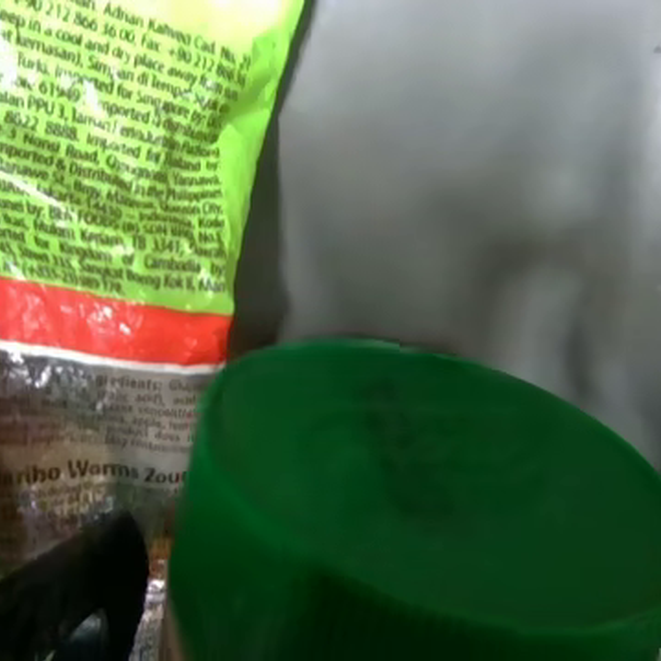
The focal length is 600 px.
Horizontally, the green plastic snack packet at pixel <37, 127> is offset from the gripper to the left.
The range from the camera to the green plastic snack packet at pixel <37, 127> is 7.5 centimetres.
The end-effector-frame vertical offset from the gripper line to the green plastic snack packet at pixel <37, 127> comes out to 6.3 centimetres up.
